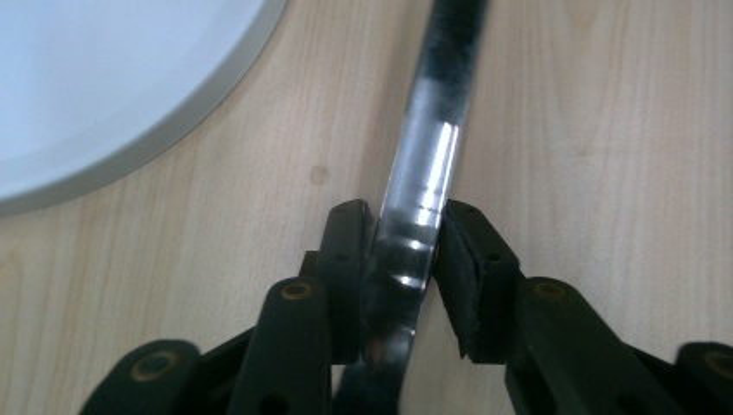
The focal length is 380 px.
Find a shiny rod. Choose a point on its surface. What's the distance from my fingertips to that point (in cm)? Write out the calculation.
Where the fingertips would meet: pixel (398, 232), depth ≈ 11.4 cm
Shiny rod: pixel (433, 147), depth ≈ 9.0 cm
Forward = object depth − fingertip depth = 9.0 − 11.4 = -2.4 cm
Right of the fingertips ≈ 0.6 cm
Down from the fingertips ≈ -2.2 cm
Total distance = √(forward² + right² + down²) = √((-2.4)² + 0.6² + (-2.2)²) = 3.3 cm
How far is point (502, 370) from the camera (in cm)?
10.9
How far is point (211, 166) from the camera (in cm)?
11.8
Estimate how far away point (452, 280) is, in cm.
8.4
